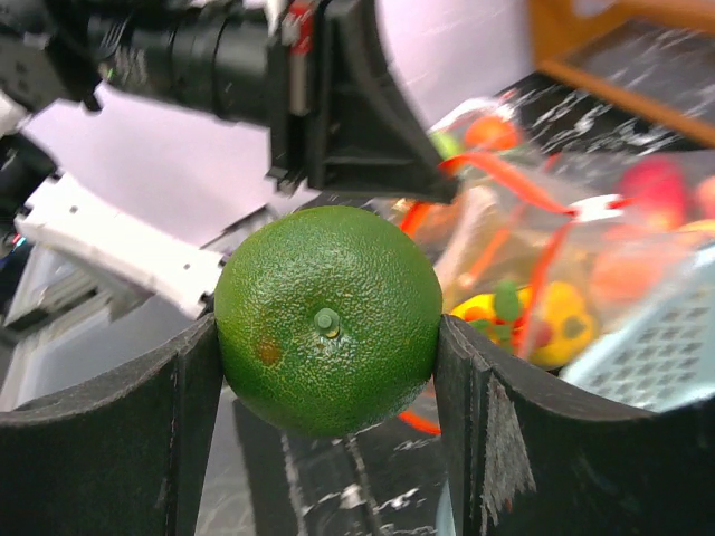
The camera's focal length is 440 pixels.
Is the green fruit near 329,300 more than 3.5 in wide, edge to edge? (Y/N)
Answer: N.
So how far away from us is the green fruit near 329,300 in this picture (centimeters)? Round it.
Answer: 12 cm.
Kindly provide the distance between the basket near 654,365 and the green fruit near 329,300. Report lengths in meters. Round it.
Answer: 0.30 m.
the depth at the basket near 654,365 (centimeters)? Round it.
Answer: 32 cm.
